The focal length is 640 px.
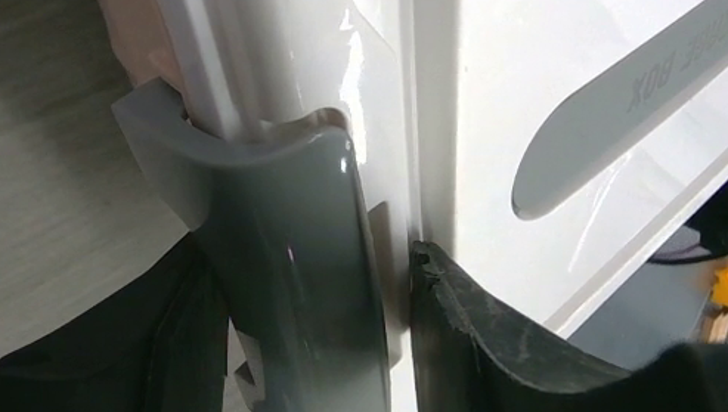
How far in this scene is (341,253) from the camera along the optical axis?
11.9cm

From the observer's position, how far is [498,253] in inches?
6.48

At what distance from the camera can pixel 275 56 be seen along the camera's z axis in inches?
3.67

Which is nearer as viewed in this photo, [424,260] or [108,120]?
[424,260]

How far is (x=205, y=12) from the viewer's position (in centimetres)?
9.1

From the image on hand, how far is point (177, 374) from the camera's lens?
8.1cm

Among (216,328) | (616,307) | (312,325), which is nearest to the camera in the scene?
(216,328)

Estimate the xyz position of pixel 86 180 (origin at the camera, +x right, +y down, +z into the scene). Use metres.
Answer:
(-0.111, -0.010, 0.250)

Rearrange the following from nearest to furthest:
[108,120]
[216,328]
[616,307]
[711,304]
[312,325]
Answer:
[216,328] → [312,325] → [108,120] → [616,307] → [711,304]

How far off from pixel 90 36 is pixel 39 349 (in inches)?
7.06

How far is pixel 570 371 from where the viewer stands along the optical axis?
0.238ft

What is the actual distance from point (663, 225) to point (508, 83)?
0.144 meters

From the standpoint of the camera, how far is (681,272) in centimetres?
80.4

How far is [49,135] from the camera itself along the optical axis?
23.3 cm

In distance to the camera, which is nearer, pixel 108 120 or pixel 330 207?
pixel 330 207

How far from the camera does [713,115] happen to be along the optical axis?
0.230m

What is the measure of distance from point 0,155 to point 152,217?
70 millimetres

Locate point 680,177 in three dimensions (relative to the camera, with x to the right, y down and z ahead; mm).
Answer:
(116, -11, 238)

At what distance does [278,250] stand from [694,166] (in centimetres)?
19.4

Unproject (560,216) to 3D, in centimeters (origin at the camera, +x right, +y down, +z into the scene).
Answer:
(5.4, 0.3, 18.0)

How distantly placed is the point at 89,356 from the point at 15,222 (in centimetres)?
19.3

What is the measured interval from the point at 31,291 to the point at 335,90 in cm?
20.7
